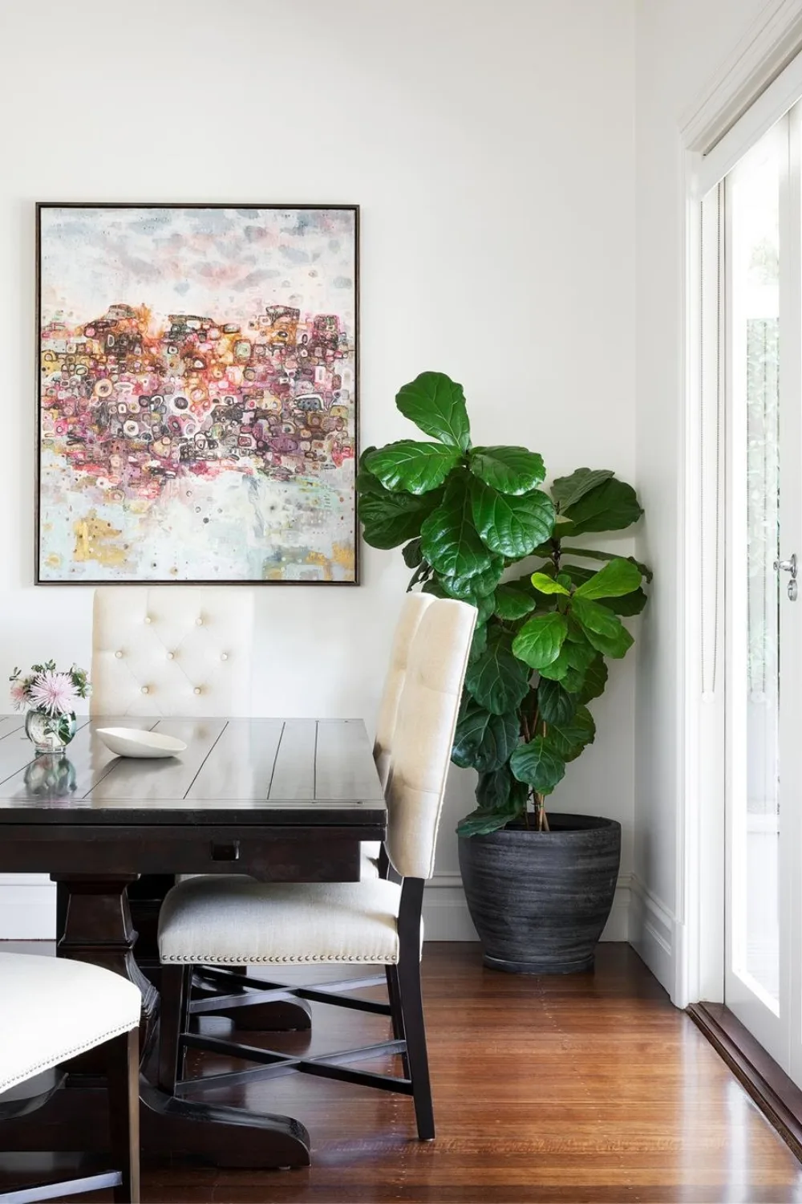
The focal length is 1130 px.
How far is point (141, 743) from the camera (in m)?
2.373
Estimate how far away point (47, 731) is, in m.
2.408
